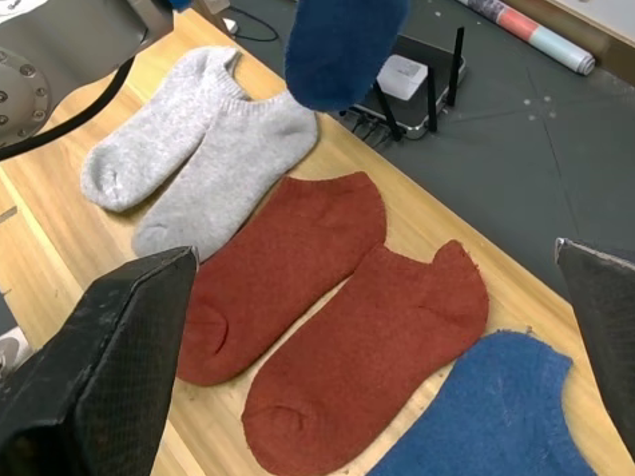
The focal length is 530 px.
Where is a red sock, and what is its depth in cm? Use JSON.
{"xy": [405, 316], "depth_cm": 35.9}
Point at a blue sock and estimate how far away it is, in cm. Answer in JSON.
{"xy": [488, 459], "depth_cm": 30.7}
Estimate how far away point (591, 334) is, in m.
0.09
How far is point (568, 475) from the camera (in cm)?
29.3
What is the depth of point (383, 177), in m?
0.42
